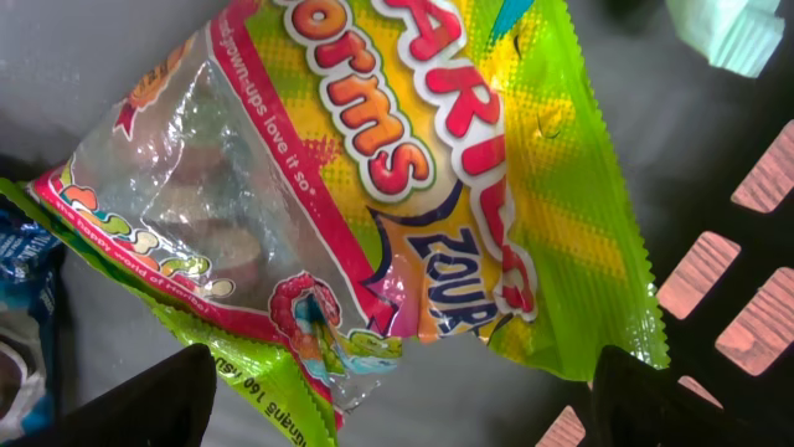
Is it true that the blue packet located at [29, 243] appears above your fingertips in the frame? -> Yes.
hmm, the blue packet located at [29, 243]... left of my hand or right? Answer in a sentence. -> Aligning the TCP with the blue packet located at [29, 243] requires a shift to the left.
